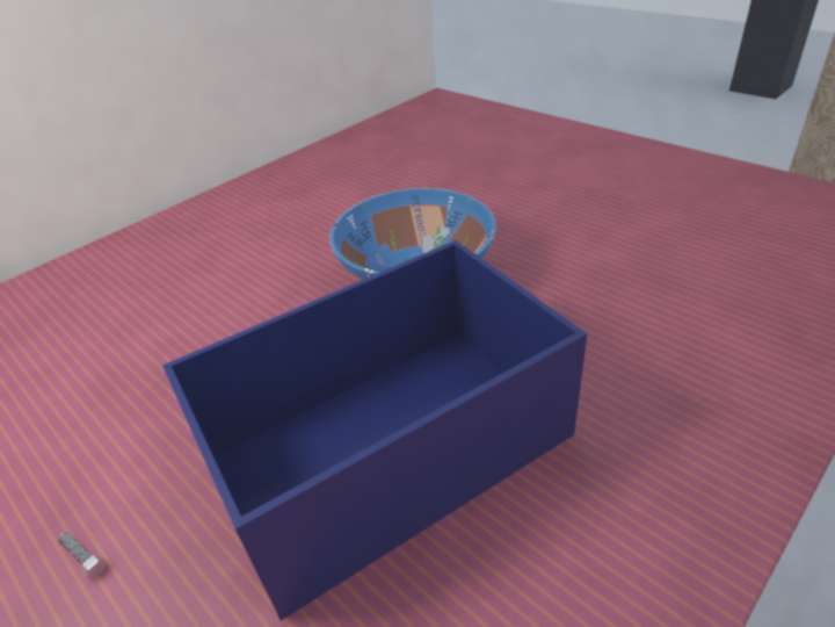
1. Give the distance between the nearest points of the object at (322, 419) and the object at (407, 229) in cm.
1.4
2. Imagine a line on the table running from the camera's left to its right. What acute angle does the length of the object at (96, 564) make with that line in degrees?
36
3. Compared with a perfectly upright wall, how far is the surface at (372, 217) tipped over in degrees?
27
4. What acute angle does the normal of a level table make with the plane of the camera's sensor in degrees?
39
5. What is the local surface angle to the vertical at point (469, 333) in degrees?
1
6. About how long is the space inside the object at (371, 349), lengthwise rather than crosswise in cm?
22.4
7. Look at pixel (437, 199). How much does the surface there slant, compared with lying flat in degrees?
72
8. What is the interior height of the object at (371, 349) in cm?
9.4
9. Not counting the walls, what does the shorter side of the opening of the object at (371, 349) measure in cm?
13.4
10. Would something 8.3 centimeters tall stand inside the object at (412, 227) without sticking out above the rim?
No
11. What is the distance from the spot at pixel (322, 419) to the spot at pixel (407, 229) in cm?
24.8
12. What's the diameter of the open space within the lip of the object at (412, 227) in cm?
15.0
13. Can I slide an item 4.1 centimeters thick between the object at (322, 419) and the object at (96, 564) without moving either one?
Yes
